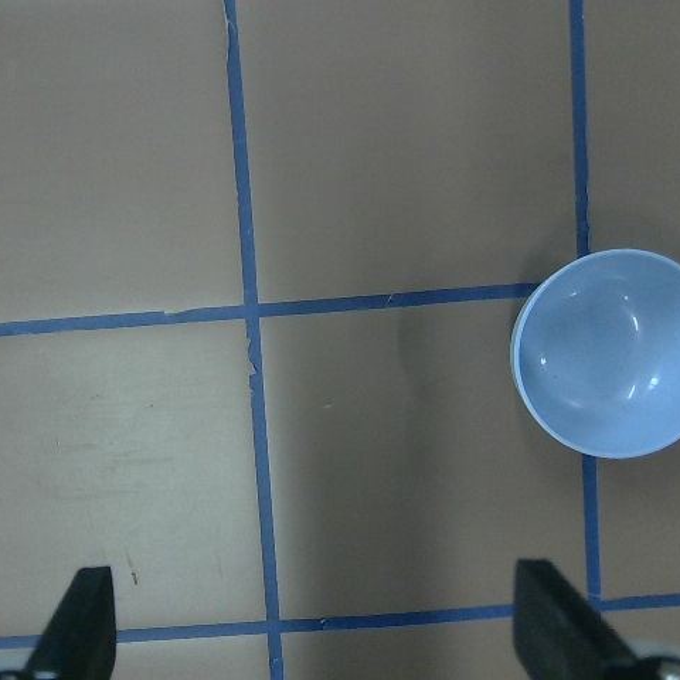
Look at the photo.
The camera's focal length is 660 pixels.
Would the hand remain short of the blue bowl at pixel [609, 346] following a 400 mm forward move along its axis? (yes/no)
no
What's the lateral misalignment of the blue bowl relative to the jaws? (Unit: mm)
right 235 mm
